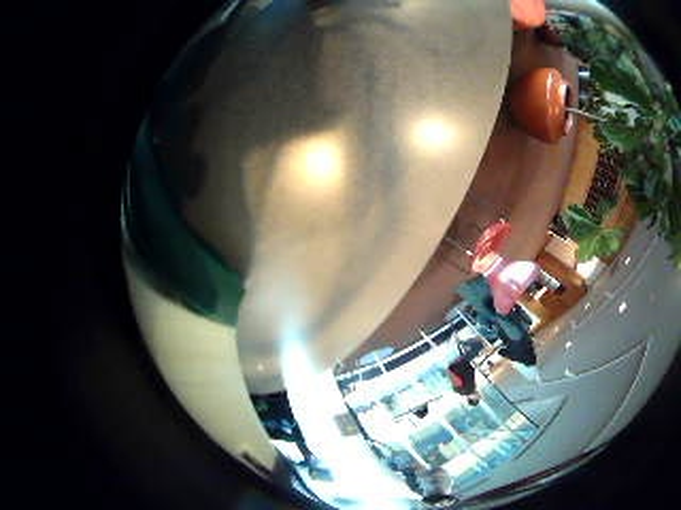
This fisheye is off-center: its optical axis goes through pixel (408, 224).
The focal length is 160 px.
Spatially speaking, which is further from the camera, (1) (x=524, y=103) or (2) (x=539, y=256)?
(2) (x=539, y=256)

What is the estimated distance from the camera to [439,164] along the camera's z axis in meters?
0.067

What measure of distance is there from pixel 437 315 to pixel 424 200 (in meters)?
2.793

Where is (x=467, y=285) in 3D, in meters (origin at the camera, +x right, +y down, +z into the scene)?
(0.854, 0.897, 2.170)

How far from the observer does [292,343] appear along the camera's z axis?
0.070 meters

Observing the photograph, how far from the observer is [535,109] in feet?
2.559

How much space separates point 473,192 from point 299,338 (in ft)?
4.723

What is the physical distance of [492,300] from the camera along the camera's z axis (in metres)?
1.889

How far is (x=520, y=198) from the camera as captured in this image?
1.938 m

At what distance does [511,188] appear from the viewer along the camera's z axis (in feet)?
5.477

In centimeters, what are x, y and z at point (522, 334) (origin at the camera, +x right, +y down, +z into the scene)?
(138.4, 134.3, 142.1)

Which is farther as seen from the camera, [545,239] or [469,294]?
[545,239]

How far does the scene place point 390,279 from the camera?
3.36 inches

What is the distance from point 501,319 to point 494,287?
1.048 metres

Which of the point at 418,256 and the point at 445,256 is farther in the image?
the point at 445,256

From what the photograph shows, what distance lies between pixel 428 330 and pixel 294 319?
3.202 metres

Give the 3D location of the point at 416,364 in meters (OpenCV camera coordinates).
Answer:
(0.133, 2.582, 2.339)

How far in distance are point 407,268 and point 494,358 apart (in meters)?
4.321

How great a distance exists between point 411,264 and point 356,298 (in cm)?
3.6

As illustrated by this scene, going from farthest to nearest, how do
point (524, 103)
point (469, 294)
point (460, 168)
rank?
point (469, 294) > point (524, 103) > point (460, 168)

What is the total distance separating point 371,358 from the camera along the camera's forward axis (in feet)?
6.684

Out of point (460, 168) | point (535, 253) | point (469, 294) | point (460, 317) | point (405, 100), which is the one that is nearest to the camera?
point (405, 100)

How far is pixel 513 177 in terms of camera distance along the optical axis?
1590mm
